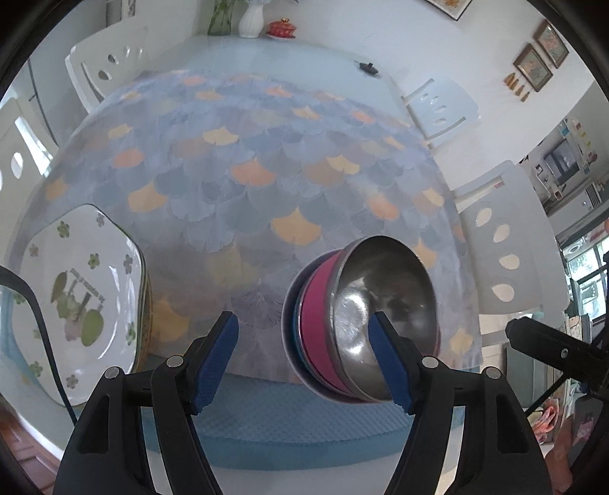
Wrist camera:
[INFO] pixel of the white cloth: White cloth not visible.
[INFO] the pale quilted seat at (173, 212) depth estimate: Pale quilted seat not found.
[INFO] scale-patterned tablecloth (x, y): (266, 171)
